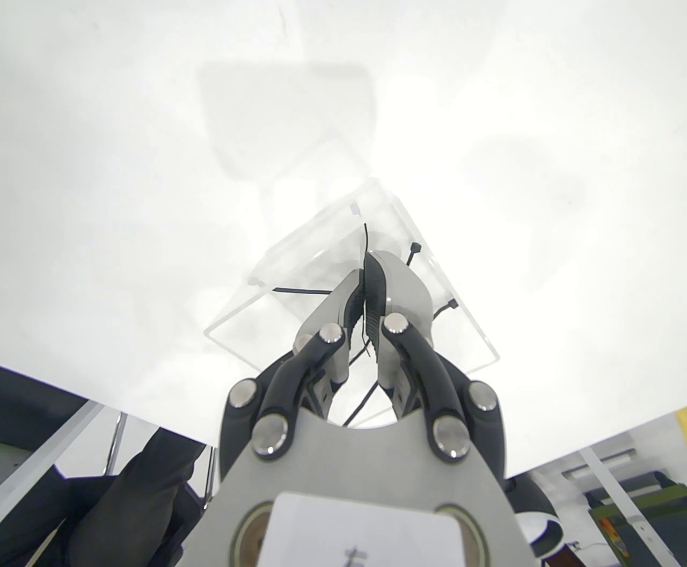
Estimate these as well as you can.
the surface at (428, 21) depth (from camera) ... 8.6 cm.
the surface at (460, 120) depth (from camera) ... 10.1 cm.
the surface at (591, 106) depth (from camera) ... 10.0 cm.
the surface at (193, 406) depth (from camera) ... 18.6 cm.
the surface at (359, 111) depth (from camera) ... 9.8 cm.
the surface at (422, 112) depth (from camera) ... 9.9 cm.
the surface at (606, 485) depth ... 121.0 cm.
